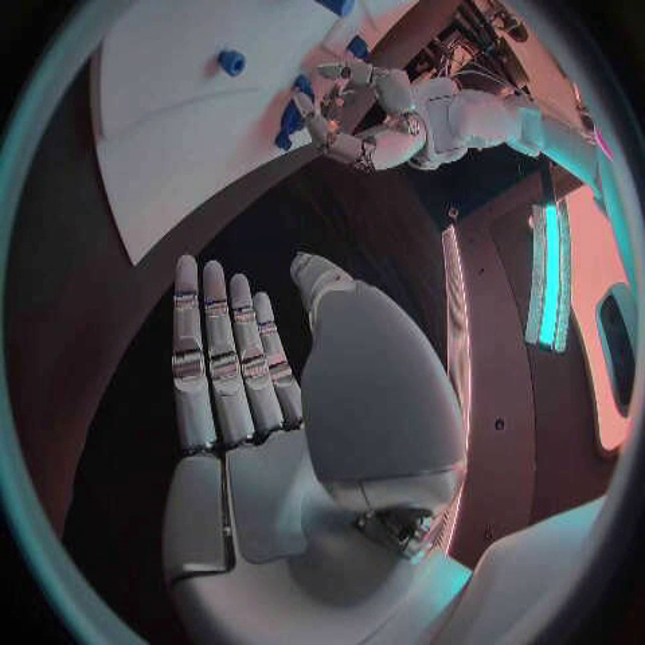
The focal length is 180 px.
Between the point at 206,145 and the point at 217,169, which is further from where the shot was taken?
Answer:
the point at 217,169
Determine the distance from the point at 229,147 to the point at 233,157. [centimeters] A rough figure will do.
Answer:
2 centimeters
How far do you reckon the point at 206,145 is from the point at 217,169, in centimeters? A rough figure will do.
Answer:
4 centimeters
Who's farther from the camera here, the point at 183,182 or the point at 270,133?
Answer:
the point at 270,133
